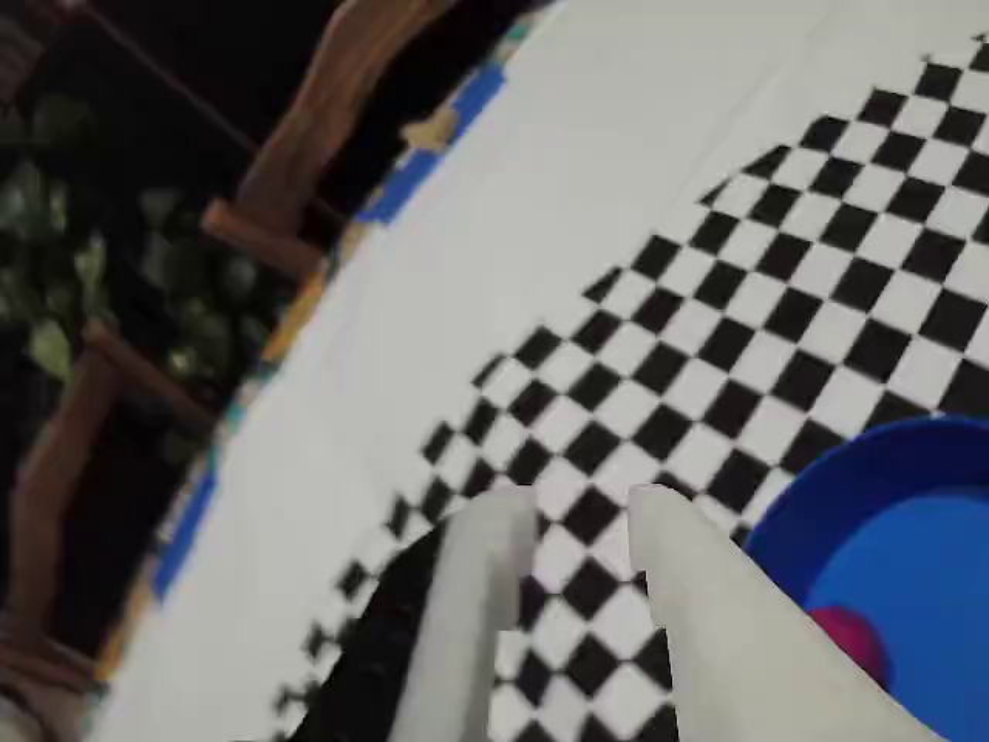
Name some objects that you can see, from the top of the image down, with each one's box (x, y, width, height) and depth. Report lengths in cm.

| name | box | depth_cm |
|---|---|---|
| wooden chair | [202, 0, 254, 283] | 59.0 |
| green leafy plant | [0, 158, 114, 225] | 81.9 |
| green leafy plant | [139, 190, 121, 195] | 93.1 |
| wooden chair | [0, 323, 213, 379] | 73.2 |
| blue bowl | [746, 417, 243, 325] | 22.0 |

